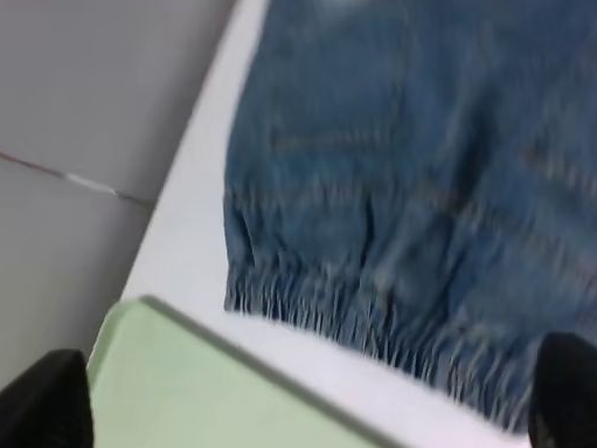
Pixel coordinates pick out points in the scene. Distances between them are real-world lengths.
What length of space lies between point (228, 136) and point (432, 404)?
268 mm

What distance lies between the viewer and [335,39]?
50.9 centimetres

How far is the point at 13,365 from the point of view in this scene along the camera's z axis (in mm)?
588

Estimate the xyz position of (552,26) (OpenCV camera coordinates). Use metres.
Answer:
(0.141, -0.110, 0.404)

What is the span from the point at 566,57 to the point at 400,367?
0.640 feet

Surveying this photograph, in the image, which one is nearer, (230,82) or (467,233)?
(467,233)

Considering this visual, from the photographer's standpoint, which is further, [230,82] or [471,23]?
[230,82]

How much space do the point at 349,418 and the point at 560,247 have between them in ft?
0.520

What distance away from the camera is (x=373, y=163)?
461 millimetres

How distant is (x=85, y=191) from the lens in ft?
1.921

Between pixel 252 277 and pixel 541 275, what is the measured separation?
0.201 metres

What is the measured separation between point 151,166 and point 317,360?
25.4 centimetres

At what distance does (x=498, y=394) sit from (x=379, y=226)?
123 mm

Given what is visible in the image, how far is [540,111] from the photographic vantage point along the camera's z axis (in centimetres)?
39.7

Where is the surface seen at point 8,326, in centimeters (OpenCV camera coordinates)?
(-23.4, 8.3, 57.3)

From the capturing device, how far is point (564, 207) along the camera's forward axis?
38.1cm

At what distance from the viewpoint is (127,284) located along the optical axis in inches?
23.73

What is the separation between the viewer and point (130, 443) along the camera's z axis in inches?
21.60

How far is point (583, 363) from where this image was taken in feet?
0.318

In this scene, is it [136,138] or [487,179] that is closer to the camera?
[487,179]

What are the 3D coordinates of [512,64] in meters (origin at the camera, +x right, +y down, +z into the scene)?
(0.122, -0.091, 0.412)
